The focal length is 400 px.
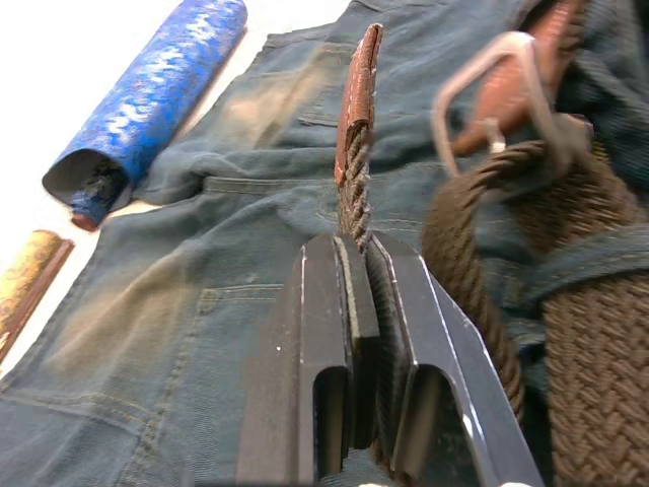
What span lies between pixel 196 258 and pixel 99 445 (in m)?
0.121

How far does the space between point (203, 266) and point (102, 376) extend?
97 mm

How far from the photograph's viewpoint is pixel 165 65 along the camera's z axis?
0.492 metres

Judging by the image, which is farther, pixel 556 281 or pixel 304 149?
pixel 304 149

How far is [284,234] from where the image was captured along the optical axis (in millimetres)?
240

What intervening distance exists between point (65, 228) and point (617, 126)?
581mm

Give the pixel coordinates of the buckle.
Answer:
(497,85)

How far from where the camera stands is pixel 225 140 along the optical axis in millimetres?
377

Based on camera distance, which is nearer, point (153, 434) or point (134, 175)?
point (153, 434)

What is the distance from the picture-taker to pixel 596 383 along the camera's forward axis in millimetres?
103

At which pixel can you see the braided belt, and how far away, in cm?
(568, 336), 11.5 cm

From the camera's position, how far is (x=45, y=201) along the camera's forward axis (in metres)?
0.524

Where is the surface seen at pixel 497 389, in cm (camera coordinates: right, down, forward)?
(2.6, 2.1, 5.8)

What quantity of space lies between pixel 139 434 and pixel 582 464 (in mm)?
206

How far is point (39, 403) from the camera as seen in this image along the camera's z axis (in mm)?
280

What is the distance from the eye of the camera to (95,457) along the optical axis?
216mm

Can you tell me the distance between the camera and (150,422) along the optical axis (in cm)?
21.5

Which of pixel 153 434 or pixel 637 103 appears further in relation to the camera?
pixel 153 434

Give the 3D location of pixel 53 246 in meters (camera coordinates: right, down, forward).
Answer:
(-0.313, 0.004, 0.460)
